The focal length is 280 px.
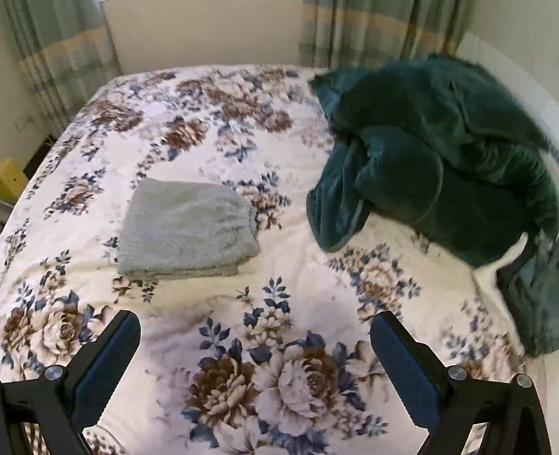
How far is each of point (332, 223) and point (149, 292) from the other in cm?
44.0

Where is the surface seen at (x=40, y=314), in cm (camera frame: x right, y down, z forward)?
(-58.2, 21.3, 46.3)

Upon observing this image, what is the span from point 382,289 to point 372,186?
0.230 m

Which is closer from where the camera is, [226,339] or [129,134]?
[226,339]

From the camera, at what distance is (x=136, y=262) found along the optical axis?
0.513 metres

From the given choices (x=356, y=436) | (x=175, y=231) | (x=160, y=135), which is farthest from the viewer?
(x=160, y=135)

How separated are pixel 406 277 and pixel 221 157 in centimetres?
59.9

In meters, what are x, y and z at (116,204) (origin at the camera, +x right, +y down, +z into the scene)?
(-0.448, -0.067, 0.665)

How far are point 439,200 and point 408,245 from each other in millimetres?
150

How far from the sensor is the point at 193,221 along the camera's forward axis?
1.876ft

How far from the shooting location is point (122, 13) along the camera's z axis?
984 mm

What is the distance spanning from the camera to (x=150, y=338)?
47.8 cm

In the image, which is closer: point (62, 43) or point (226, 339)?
point (226, 339)

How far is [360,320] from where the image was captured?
0.537 meters

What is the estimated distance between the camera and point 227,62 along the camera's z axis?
1.315 meters

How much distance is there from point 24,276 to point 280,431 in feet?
2.506

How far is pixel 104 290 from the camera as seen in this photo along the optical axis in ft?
1.717

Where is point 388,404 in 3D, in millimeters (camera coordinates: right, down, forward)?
(222, 342, 431)

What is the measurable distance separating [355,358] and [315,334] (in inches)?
3.83

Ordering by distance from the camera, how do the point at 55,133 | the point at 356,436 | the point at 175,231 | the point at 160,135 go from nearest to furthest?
the point at 356,436
the point at 175,231
the point at 160,135
the point at 55,133

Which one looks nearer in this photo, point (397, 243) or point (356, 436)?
point (356, 436)

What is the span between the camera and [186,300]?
537 mm

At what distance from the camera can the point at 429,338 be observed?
20.13 inches
